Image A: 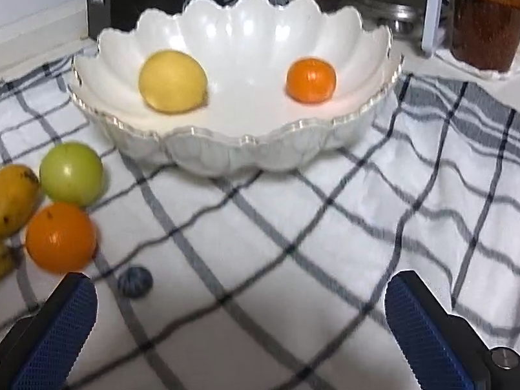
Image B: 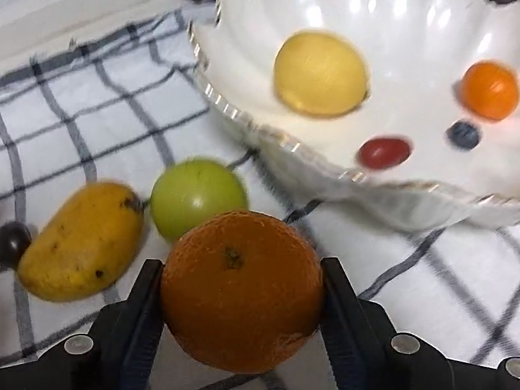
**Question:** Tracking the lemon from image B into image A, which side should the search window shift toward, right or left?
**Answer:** Left

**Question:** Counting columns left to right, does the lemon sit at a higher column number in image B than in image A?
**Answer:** Yes

